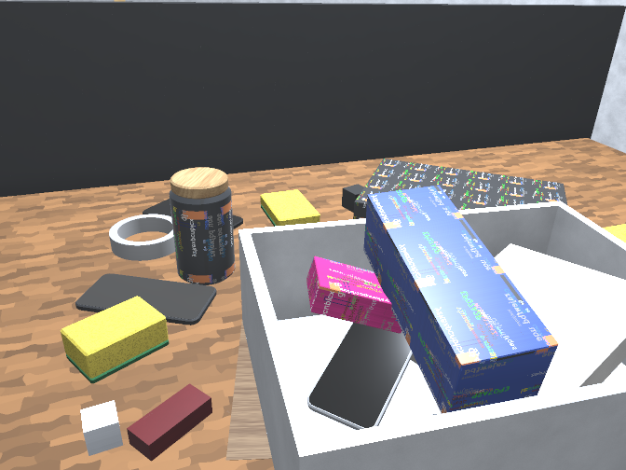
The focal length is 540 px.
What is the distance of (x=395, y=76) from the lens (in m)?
1.070

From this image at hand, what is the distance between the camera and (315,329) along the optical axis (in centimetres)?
61.9

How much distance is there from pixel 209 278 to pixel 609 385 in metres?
0.466

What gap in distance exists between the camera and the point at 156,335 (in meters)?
0.578

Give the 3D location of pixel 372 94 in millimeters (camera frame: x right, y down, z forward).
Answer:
(118, -278, 1070)

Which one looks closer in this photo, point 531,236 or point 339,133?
point 531,236

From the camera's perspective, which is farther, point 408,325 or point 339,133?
point 339,133

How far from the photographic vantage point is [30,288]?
688 mm

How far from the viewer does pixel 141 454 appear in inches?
18.44

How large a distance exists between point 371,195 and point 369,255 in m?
0.065

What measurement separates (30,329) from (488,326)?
1.629 feet

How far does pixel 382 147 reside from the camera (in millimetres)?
1132

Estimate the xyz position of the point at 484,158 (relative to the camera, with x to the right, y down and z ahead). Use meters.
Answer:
(0.372, -0.164, 1.160)

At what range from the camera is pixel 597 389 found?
14.79 inches

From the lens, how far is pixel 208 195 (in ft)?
2.110

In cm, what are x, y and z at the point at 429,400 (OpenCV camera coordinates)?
(11.4, 16.1, 52.4)

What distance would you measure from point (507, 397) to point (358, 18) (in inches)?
30.83

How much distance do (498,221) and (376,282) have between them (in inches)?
7.72

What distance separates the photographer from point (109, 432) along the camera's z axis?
465 mm

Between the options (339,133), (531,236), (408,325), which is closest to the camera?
(408,325)

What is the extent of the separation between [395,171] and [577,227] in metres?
0.341

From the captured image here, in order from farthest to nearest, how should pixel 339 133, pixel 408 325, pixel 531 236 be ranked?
pixel 339 133 → pixel 531 236 → pixel 408 325
